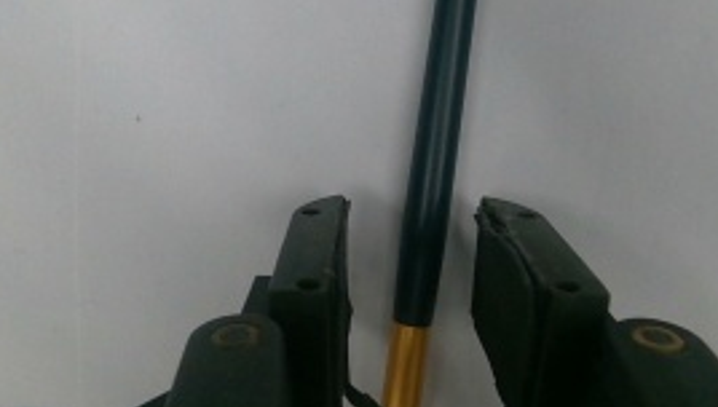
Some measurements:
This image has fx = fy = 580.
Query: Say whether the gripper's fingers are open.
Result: Yes, there is a gap between the two fingers.
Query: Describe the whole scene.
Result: A slender dark blue-green rod with a gold-coloured section at its lower end lies on a plain, pale grey surface. Two black gripper fingers reach in from the bottom of the photo, one on each side of the rod.
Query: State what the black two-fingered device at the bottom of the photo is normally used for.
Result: Gripping and picking up objects.
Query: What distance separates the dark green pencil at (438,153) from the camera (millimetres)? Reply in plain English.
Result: Depth: 107 mm.
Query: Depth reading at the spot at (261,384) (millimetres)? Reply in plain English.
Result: Its depth is about 60 mm.
